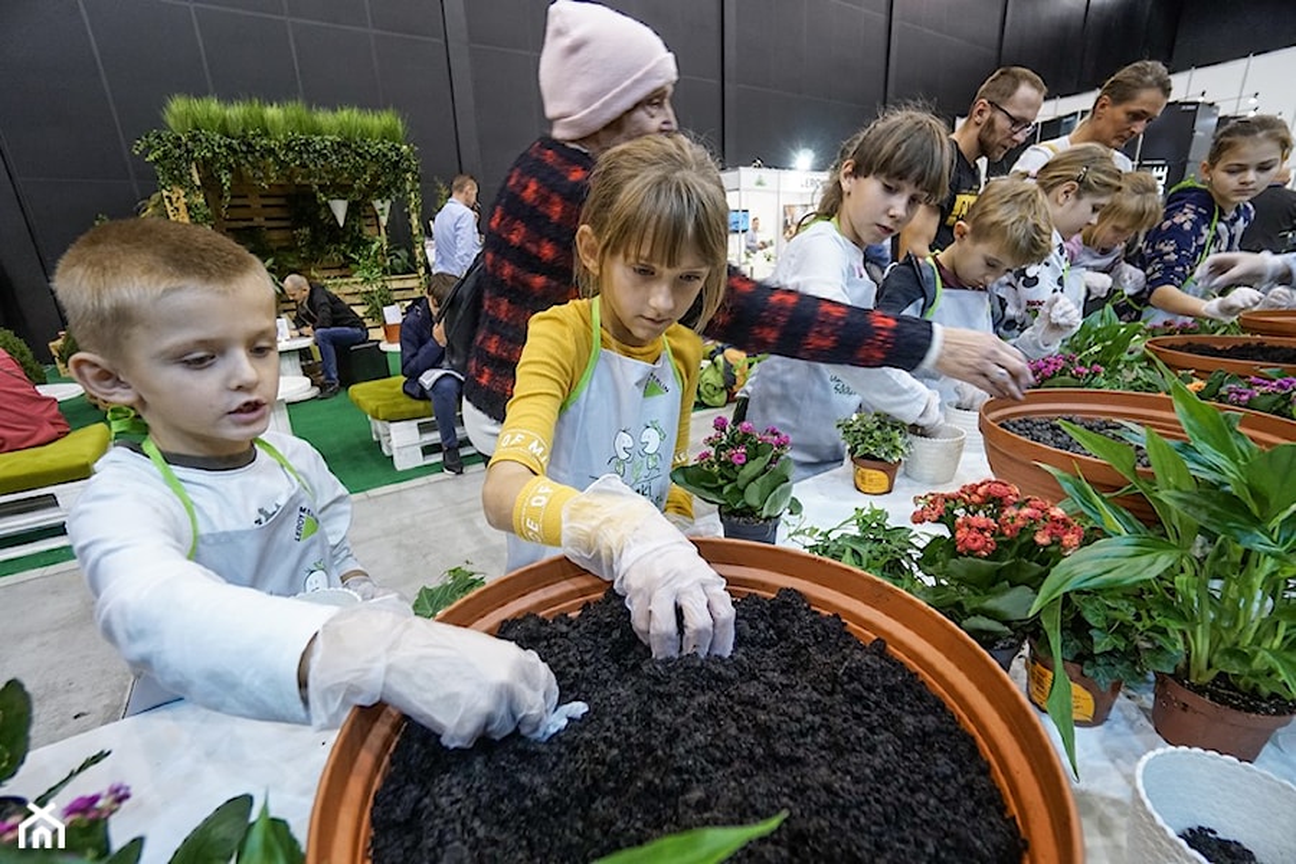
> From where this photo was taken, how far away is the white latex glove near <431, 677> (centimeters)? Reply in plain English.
50.2 centimeters.
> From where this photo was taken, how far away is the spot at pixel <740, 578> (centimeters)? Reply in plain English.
68.3 centimeters.
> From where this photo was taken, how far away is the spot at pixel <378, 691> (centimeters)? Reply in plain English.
49.8 centimeters.
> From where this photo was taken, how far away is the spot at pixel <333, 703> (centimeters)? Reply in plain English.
49.1 centimeters.
